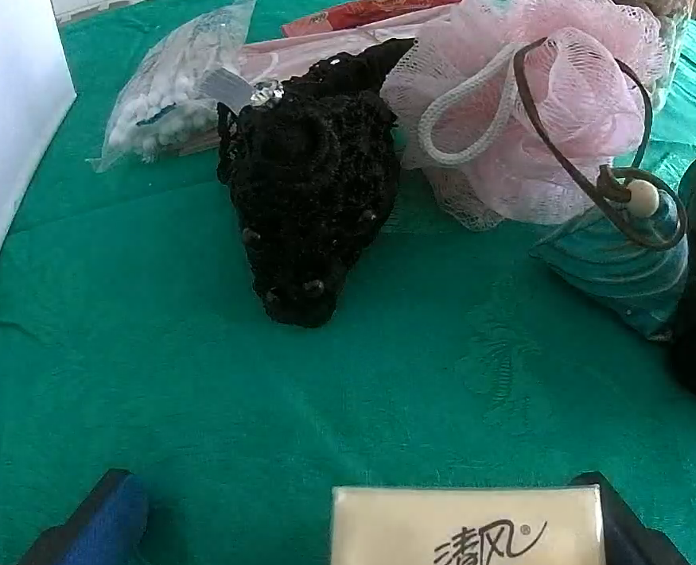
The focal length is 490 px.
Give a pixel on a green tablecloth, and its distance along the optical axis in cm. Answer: 203,361, 13.0 cm
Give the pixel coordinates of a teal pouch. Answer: 624,266
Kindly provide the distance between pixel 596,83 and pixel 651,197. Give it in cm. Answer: Around 3.4 cm, point to point.
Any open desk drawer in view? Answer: Nope
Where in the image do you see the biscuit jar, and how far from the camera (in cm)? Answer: I can't answer that: there isn't a biscuit jar in the photo.
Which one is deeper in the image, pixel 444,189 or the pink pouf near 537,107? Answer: Pixel 444,189 lies farther out.
